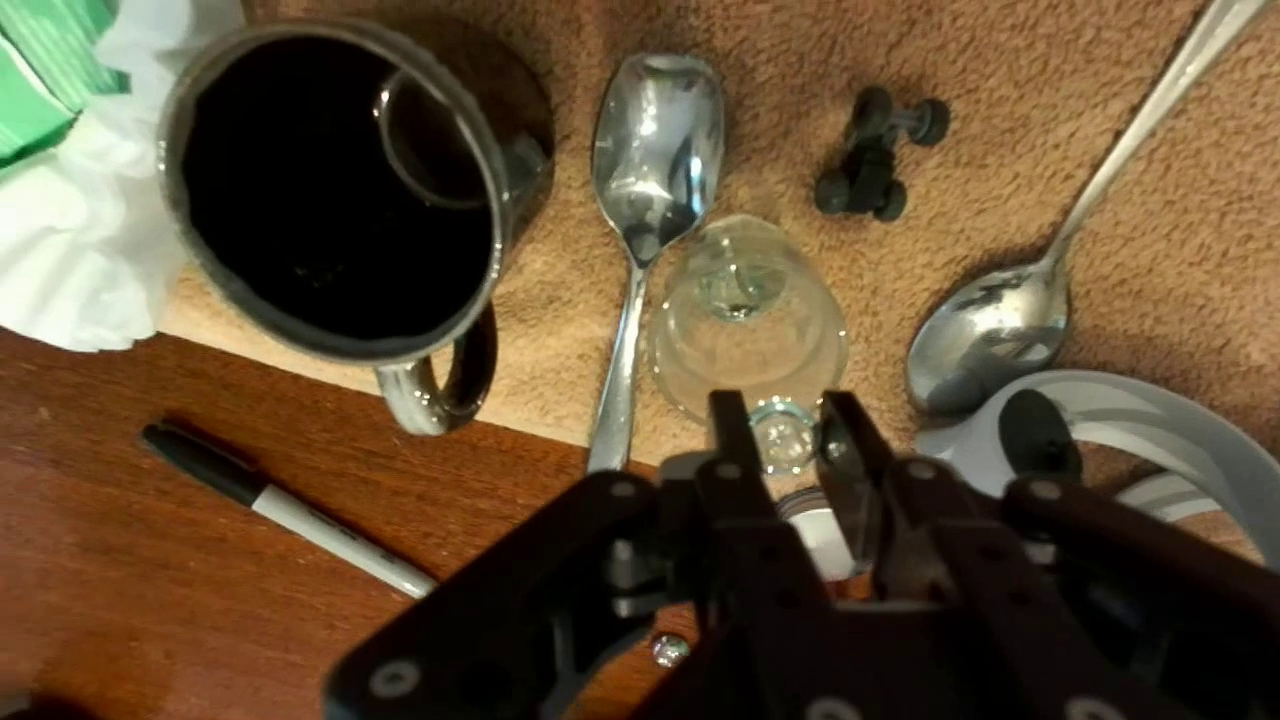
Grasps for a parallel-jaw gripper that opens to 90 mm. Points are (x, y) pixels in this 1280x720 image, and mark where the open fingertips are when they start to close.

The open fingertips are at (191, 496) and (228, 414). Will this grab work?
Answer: Yes

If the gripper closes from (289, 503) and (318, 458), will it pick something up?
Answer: No

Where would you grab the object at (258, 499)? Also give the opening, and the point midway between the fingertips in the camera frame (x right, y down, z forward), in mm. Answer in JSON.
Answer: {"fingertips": [[259, 532], [315, 474]], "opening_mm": 48, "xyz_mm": [-153, 60, 312]}

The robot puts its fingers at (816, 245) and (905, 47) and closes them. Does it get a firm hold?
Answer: No

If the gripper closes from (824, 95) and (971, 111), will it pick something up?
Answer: Yes

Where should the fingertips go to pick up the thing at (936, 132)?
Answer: [[799, 83], [981, 159]]

